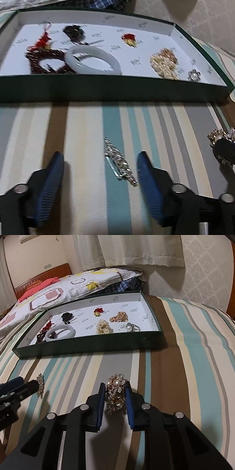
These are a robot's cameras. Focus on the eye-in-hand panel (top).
- estimated width of the silver rhinestone brooch @ 119,163: 1.4 cm
